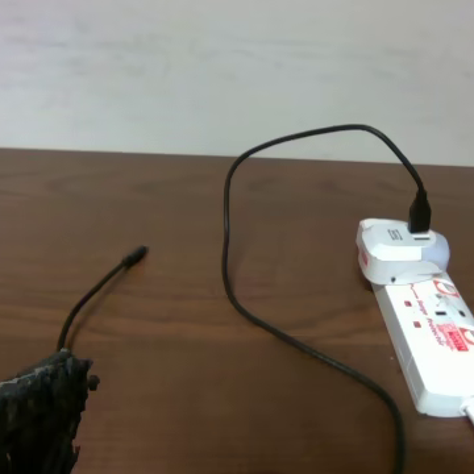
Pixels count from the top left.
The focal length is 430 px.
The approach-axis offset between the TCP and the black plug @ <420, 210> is 247 millimeters.
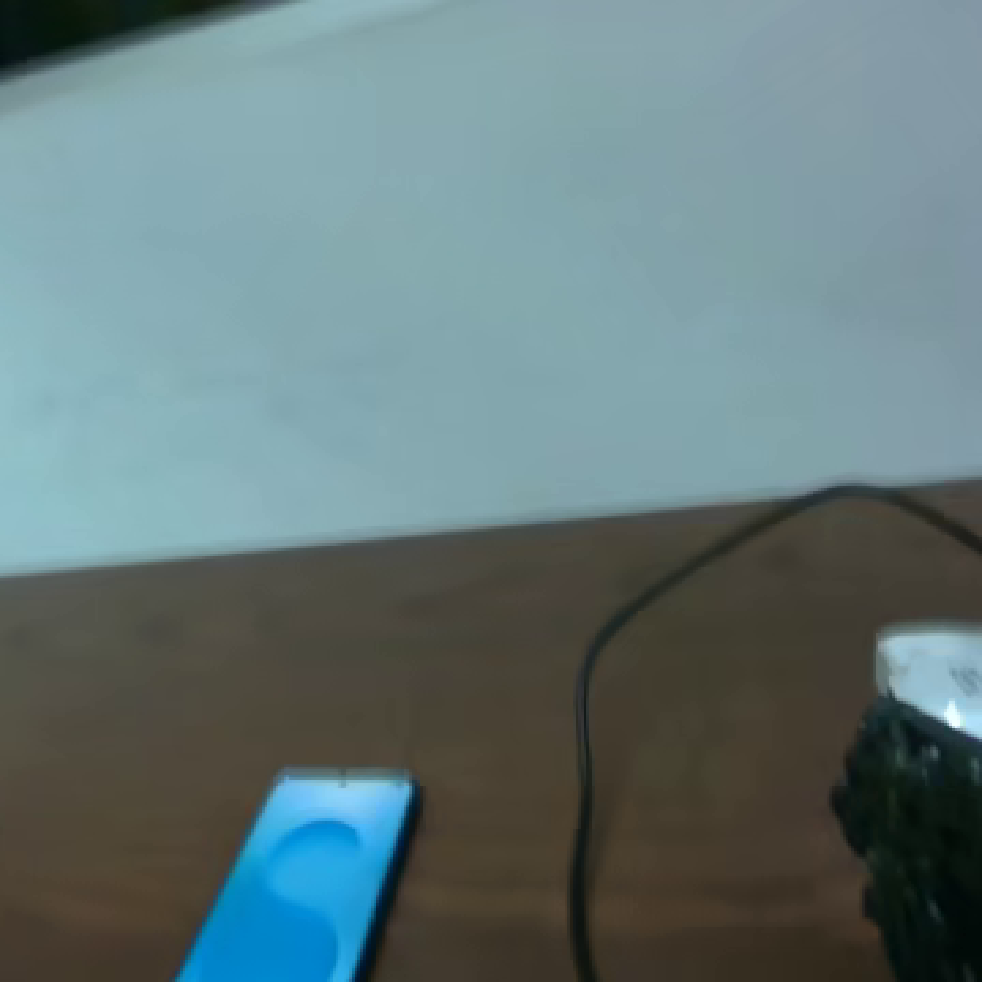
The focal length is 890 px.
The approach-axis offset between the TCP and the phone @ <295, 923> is 170 millimeters.
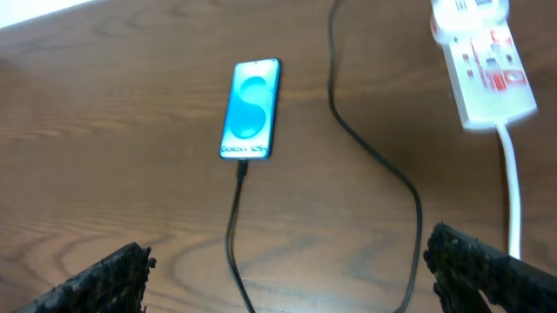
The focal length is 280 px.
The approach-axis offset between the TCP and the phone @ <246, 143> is 282 millimeters.
